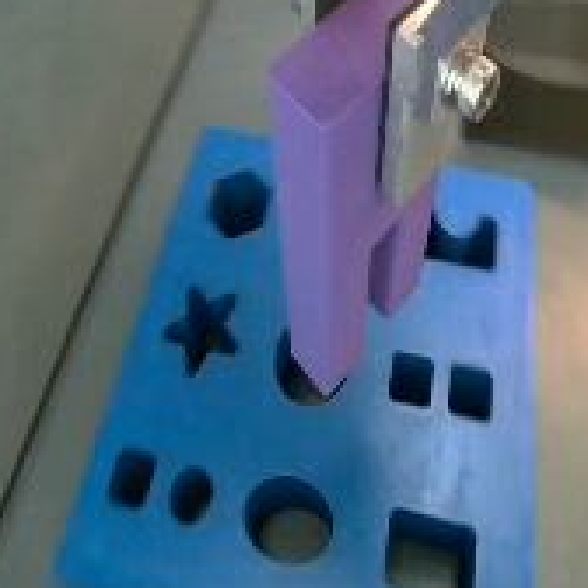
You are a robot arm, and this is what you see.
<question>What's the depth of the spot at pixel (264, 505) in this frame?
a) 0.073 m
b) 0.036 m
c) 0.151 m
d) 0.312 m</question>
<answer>d</answer>
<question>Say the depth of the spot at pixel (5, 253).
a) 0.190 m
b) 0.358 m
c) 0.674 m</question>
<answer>b</answer>
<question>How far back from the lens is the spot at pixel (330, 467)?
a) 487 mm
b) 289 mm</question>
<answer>b</answer>
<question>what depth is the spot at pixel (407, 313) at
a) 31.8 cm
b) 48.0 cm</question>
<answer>a</answer>
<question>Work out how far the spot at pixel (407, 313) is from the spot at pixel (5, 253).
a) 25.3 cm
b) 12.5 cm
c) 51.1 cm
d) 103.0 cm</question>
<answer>a</answer>
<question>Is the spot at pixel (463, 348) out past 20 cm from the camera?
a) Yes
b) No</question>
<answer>a</answer>
